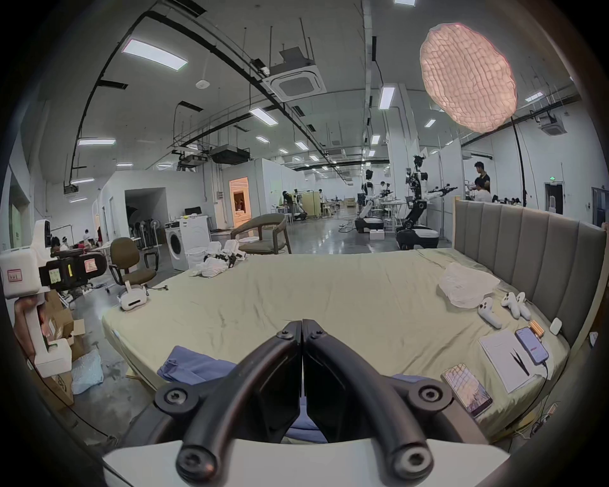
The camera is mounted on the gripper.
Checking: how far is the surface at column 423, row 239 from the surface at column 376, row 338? Approximately 8.3 feet.
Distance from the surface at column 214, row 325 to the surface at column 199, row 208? Approximately 27.3 feet.
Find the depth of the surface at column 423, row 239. Approximately 7.8 feet.
